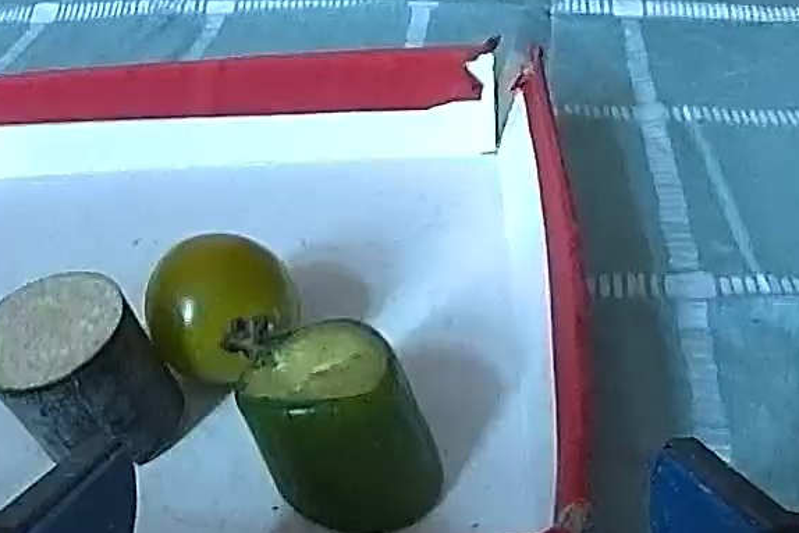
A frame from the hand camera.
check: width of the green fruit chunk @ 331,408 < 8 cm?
yes
